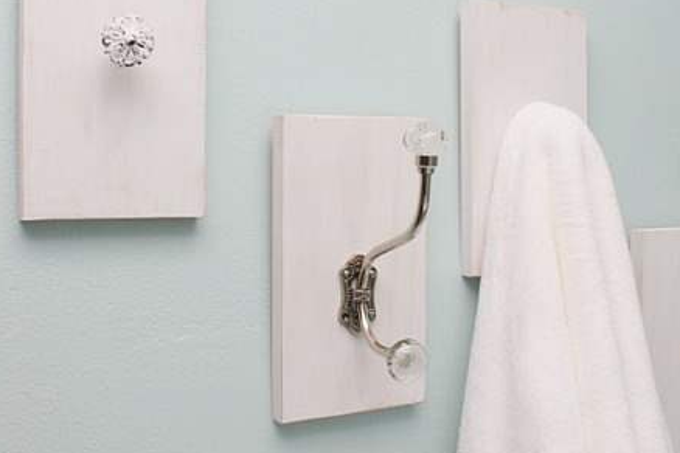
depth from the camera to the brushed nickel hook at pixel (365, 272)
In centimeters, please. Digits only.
114.5
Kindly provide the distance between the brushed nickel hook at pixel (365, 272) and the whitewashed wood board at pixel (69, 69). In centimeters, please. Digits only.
27.0
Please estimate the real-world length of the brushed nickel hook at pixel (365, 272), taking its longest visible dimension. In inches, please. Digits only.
7.6
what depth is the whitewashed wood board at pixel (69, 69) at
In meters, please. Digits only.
1.043
